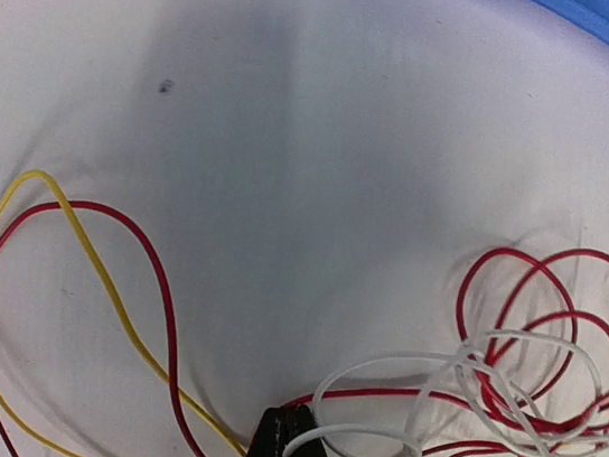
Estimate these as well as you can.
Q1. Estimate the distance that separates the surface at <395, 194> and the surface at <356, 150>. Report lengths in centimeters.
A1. 1.5 cm

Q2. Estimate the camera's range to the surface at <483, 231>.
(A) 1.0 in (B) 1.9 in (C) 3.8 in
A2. (C)

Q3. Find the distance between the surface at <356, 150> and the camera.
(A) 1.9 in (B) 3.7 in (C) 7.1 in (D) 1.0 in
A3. (B)

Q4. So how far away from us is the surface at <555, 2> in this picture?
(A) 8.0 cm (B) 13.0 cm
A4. (A)

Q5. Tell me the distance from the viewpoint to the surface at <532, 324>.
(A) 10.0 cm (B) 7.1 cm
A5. (A)

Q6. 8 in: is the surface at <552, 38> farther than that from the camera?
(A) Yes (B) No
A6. (B)

